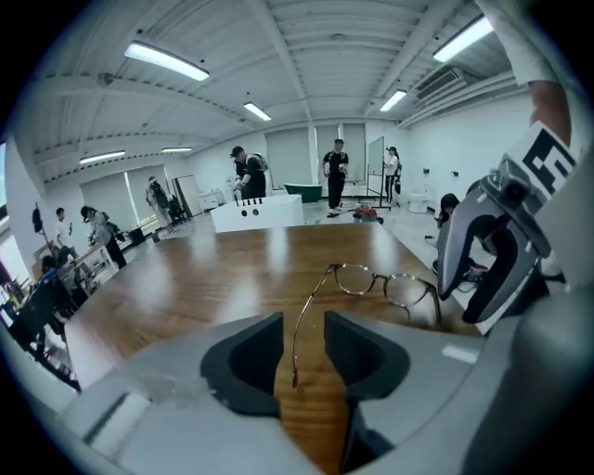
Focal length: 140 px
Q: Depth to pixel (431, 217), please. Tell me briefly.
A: Around 2.48 m.
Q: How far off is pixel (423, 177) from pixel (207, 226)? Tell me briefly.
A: Roughly 6.05 m.
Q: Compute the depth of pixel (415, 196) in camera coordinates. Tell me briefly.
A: The depth is 2.74 m.
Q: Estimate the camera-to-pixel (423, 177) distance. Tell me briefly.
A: It's roughly 2.99 m from the lens.
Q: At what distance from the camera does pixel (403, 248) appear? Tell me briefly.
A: The depth is 0.29 m.
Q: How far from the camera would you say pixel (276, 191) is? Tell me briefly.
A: 4.64 m from the camera.
